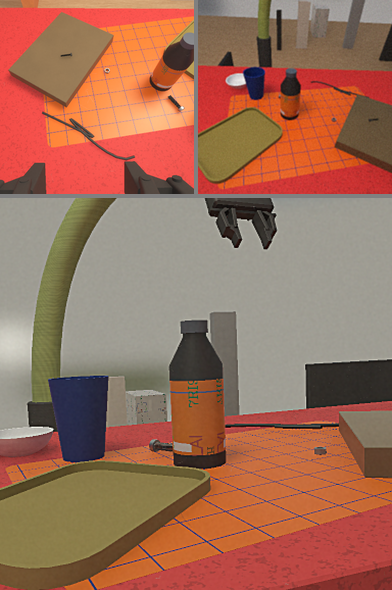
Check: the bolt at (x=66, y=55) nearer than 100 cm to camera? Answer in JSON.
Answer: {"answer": true}
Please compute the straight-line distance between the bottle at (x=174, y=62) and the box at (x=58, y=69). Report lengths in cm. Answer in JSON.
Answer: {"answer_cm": 26.3}
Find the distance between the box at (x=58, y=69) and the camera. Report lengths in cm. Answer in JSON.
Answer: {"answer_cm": 48.3}
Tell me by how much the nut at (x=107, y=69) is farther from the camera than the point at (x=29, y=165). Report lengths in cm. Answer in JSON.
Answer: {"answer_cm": 11.5}
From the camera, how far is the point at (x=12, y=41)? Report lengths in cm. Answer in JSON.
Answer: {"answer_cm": 54.9}
